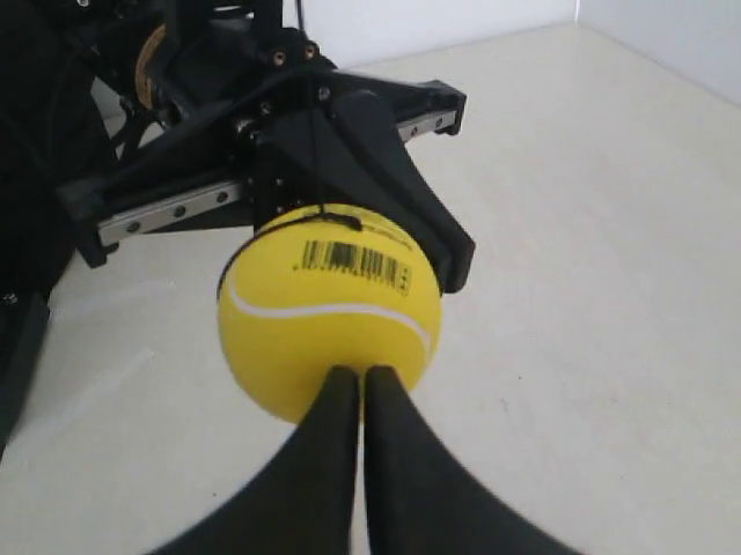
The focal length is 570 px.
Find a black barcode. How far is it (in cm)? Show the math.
Location: (359, 260)
Endpoints: (303, 250), (410, 276)
Apparent span = sqrt((410 - 303)^2 + (276 - 250)^2) = 110 px
Actual span ≈ 2.4 cm
Distance = focal length * actual span / apparent span = 570 * 2.4 / 110 = 12.4 cm
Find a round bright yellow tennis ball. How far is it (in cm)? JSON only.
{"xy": [322, 294], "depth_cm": 11.9}
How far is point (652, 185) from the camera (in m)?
0.513
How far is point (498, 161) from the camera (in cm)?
57.0
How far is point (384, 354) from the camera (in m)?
0.120
